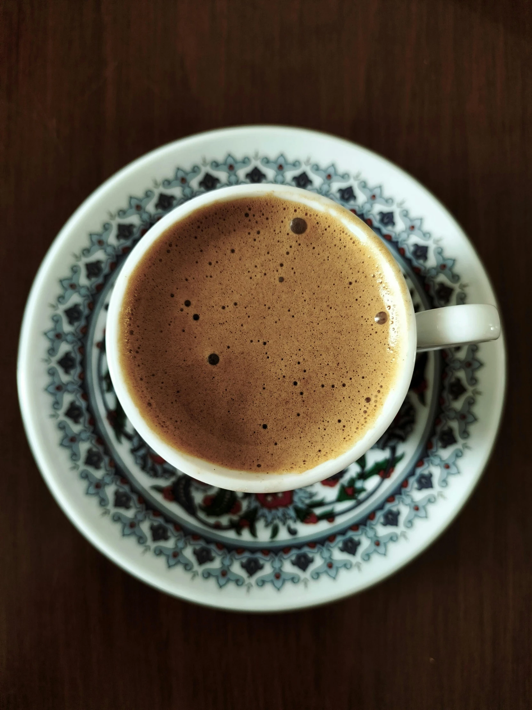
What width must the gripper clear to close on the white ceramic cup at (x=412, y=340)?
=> It's about 0.065m across.
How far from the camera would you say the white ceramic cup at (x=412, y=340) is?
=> That's 0.144m.
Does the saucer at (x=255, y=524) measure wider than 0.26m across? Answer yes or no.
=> No
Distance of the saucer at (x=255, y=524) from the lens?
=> Maybe 0.164m.
